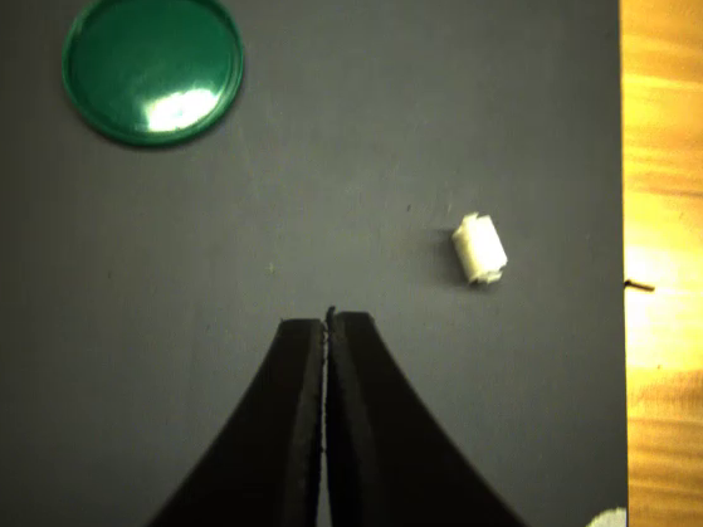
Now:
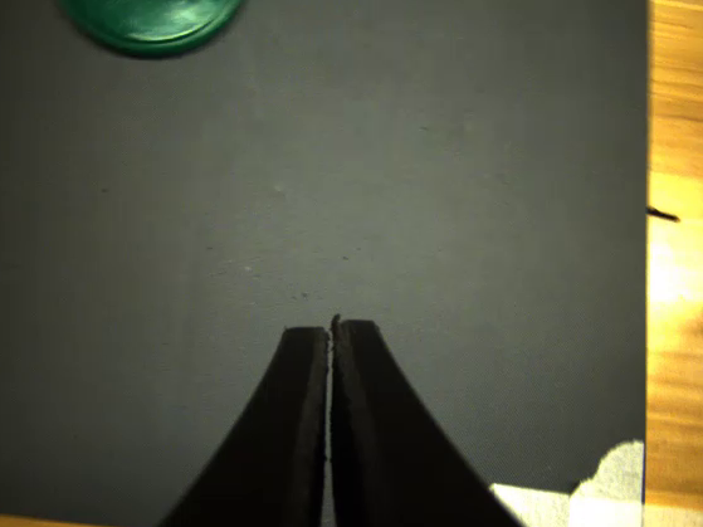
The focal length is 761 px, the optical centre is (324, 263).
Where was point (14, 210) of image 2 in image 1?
[4, 413]
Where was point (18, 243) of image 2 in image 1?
[9, 444]
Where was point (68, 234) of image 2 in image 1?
[56, 428]
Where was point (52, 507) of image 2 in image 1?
out of view
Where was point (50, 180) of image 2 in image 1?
[36, 379]
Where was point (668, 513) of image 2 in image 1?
out of view
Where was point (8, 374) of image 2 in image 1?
out of view
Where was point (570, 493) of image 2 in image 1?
out of view
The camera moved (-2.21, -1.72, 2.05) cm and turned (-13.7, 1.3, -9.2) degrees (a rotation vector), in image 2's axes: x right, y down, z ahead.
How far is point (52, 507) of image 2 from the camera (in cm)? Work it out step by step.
Match in image 1: out of view, so can't triangulate
Depth by eye ≈ 30.7 cm
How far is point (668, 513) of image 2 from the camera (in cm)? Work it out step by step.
Match in image 1: out of view, so can't triangulate
Depth by eye ≈ 32.4 cm
